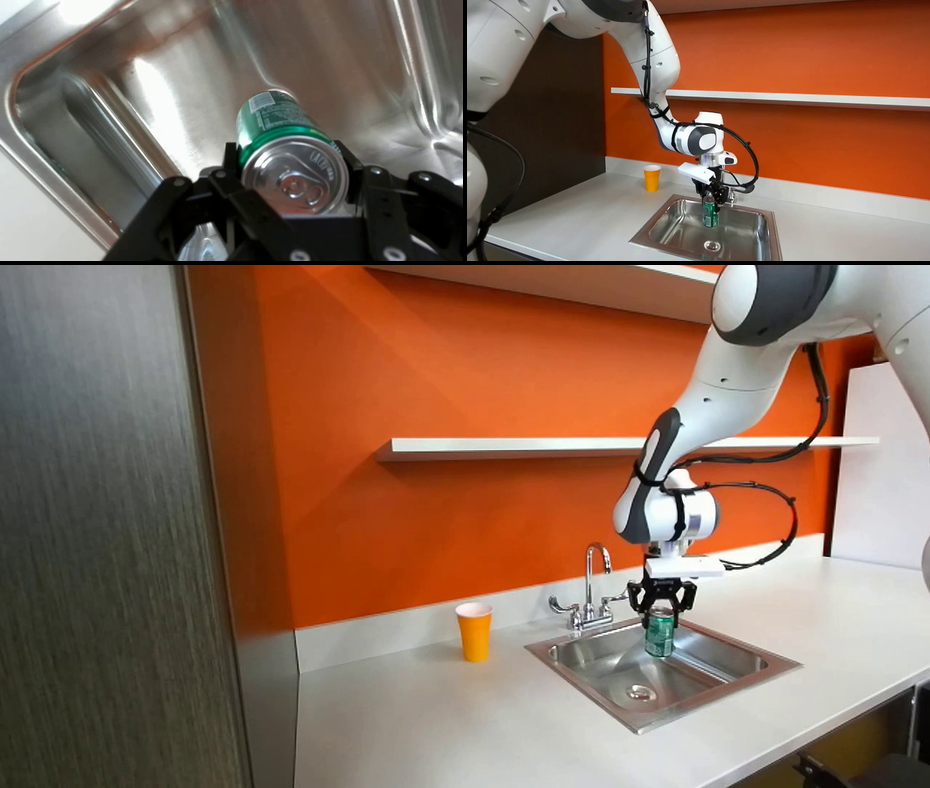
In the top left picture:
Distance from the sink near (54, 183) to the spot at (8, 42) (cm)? about 13.4cm
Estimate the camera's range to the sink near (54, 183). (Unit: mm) about 265mm
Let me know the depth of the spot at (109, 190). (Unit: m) about 0.304m
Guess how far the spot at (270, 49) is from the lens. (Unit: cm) about 31.9cm
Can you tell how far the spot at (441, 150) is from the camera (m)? about 0.330m
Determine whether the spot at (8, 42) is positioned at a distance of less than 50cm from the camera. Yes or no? yes
